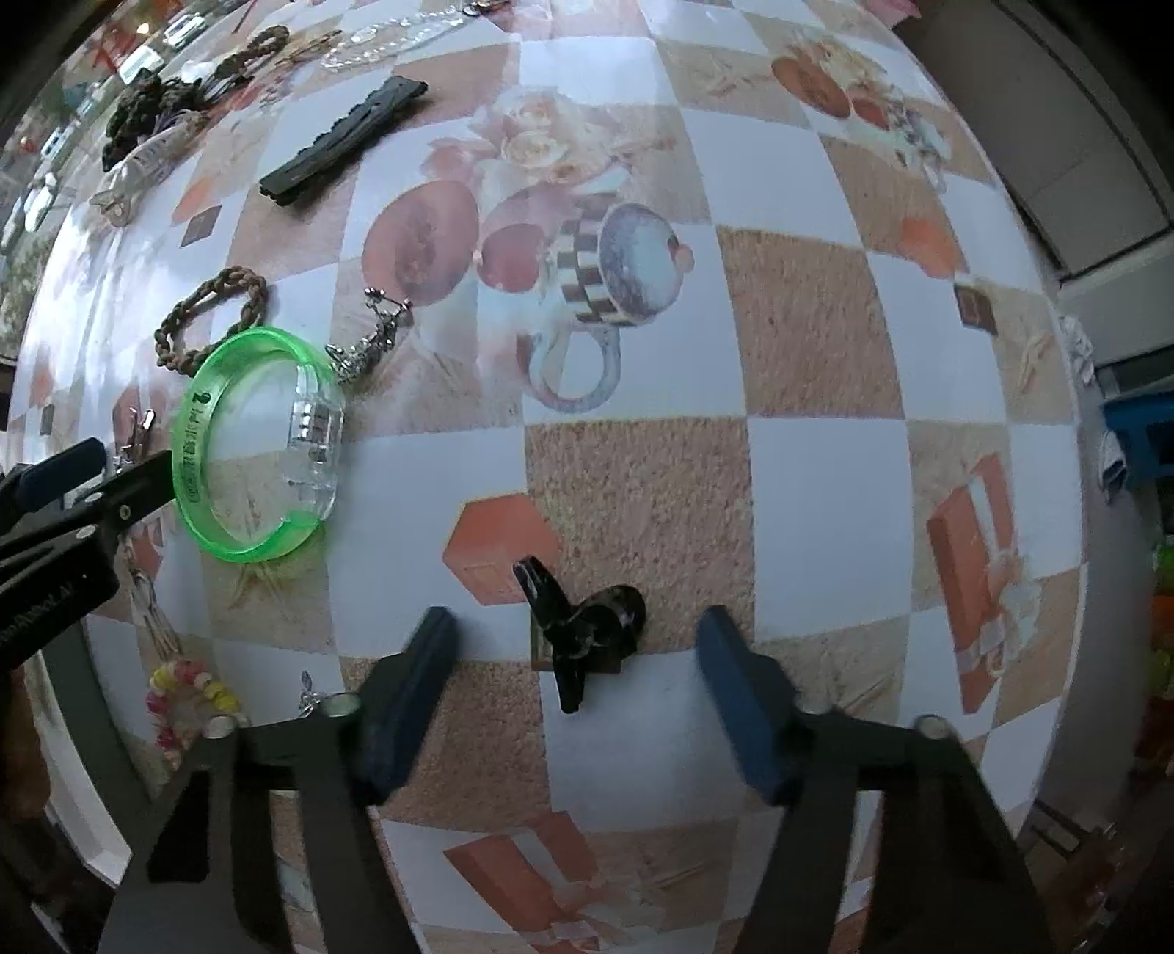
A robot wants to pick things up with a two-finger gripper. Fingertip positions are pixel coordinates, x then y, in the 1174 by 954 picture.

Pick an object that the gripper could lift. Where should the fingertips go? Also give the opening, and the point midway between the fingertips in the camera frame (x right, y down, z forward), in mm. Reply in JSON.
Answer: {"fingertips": [[488, 682], [687, 560]], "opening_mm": 65, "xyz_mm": [3, 34, 118]}

